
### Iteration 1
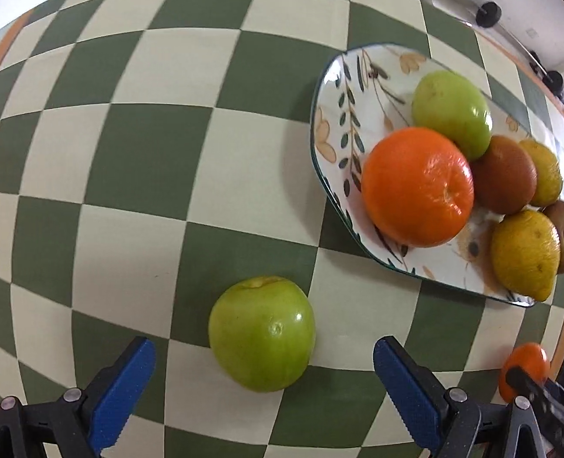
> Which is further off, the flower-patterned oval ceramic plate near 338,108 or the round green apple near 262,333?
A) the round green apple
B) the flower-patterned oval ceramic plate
B
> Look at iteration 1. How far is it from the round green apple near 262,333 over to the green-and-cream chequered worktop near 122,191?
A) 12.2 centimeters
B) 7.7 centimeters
A

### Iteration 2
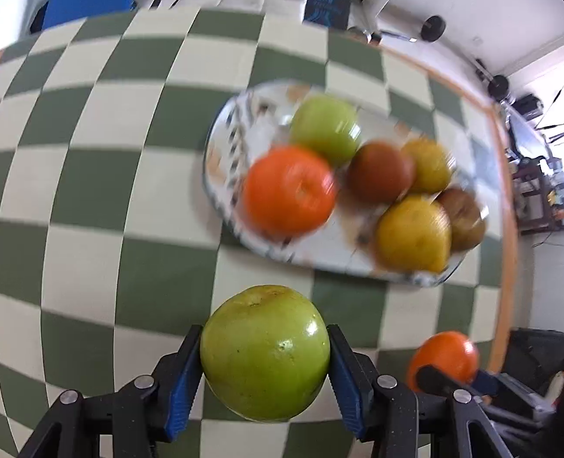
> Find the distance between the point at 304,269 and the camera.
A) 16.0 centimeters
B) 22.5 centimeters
B
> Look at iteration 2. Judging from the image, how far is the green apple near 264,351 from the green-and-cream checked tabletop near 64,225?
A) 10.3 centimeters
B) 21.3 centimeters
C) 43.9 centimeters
B
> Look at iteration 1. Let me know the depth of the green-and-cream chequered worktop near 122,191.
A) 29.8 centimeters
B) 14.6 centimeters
B
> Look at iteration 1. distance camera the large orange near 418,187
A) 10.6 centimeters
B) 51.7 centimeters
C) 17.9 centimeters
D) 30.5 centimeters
A
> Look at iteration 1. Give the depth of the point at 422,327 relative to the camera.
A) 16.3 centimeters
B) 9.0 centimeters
A
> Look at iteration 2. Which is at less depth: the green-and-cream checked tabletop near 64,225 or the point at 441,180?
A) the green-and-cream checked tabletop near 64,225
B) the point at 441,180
A
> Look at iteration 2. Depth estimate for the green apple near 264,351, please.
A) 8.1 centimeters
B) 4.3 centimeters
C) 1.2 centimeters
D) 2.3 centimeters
A
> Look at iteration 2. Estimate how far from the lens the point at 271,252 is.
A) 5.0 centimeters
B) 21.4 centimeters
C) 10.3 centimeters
B
